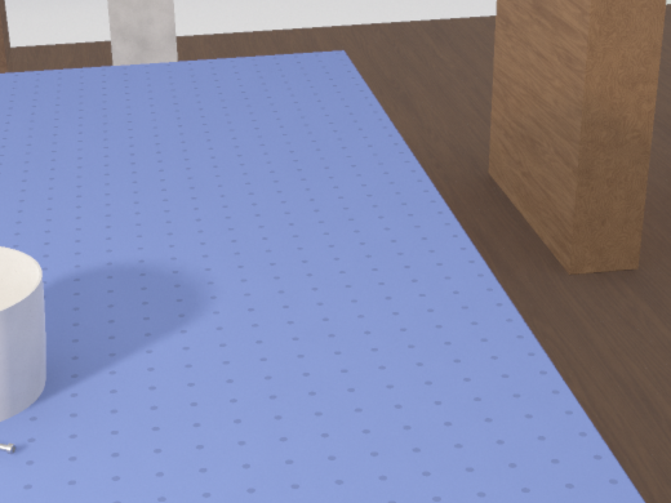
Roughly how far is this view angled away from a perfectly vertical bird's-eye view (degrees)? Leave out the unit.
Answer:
66
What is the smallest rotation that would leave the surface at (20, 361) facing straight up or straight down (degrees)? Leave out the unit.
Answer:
85
